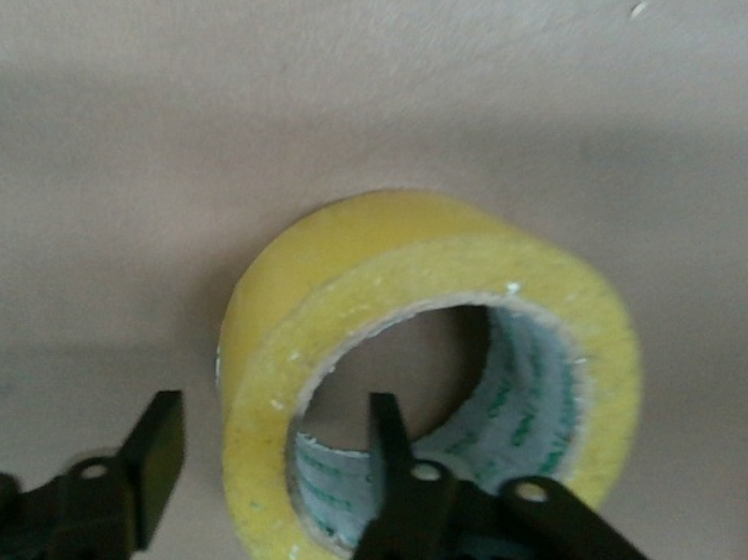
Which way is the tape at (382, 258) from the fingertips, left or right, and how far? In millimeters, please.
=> 26 right
